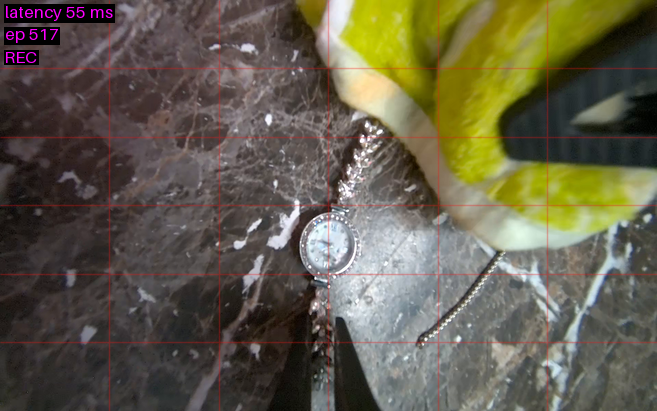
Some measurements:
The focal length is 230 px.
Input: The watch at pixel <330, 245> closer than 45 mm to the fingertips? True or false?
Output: True.
